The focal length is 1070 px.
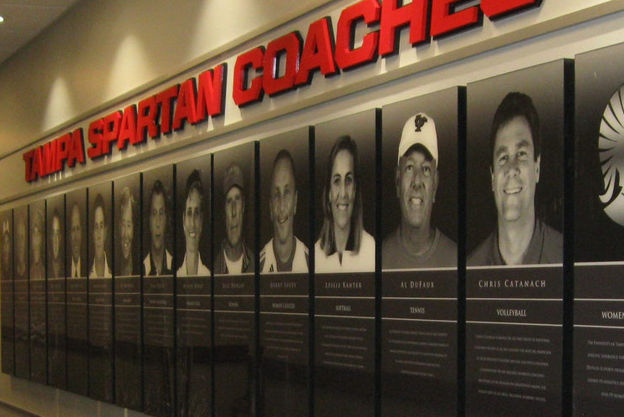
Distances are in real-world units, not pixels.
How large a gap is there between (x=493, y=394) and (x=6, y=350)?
18.4ft

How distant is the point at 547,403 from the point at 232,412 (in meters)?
2.00

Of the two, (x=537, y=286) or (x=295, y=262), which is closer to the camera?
(x=537, y=286)

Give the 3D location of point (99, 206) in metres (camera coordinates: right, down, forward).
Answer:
(-1.17, -0.01, 5.97)

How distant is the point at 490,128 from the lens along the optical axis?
9.23ft

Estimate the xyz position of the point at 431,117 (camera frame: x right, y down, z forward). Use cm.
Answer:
(34, -26, 306)

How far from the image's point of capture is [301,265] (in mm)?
3812

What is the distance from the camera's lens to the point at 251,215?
421 centimetres

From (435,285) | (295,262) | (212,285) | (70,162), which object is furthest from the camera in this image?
(70,162)

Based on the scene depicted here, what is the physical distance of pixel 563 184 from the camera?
254 centimetres

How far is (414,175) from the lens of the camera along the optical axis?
3.15 meters

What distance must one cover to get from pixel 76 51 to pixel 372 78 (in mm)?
3530

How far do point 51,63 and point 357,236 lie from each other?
4.14 m

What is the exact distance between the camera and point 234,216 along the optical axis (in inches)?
172

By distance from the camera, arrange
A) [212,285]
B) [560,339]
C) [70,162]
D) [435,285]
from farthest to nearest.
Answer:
[70,162] > [212,285] > [435,285] > [560,339]

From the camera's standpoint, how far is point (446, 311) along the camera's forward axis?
2978 mm

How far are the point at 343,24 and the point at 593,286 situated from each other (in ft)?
5.09

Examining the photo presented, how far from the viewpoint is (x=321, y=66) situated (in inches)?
149

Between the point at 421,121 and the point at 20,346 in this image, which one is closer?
the point at 421,121

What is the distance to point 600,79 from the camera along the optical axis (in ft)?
8.02

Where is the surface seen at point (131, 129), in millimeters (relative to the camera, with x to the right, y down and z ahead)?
(-934, -409, 5609)

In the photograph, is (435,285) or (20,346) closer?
(435,285)

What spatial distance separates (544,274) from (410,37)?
0.99 metres
